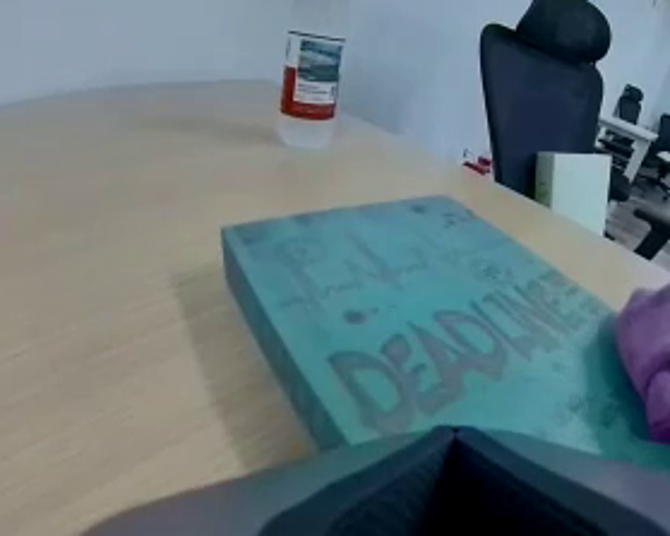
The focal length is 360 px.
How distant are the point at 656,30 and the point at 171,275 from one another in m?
4.562

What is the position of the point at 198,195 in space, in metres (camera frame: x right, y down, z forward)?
(-0.115, -0.058, 0.307)

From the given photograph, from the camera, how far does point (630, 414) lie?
0.111 metres

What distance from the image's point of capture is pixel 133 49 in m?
0.605

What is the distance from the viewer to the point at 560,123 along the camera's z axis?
743 millimetres

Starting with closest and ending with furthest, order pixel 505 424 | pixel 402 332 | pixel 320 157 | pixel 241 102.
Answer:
pixel 505 424 < pixel 402 332 < pixel 320 157 < pixel 241 102

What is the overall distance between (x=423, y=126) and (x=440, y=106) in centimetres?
10.7

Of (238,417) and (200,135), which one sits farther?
(200,135)

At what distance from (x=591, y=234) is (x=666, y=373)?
29.1 cm

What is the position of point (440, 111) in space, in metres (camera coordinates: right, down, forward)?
(0.367, -0.581, 1.224)

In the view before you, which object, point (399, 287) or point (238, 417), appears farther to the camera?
point (399, 287)

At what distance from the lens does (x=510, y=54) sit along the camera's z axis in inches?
25.37

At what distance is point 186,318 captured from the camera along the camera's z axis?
0.643 feet

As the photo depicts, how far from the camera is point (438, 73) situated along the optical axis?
1.116 metres

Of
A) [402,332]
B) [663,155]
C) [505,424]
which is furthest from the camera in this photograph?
[663,155]

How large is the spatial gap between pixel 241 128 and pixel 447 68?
98.1 cm

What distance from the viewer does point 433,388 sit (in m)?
0.127

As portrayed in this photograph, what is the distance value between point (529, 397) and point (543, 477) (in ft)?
0.214

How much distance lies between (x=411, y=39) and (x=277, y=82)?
0.472 metres

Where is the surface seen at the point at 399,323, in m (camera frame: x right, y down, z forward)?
(0.027, 0.024, 0.155)

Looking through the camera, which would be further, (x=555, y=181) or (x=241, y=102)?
(x=555, y=181)

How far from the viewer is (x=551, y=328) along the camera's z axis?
0.508 ft

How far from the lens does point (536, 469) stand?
0.070 metres
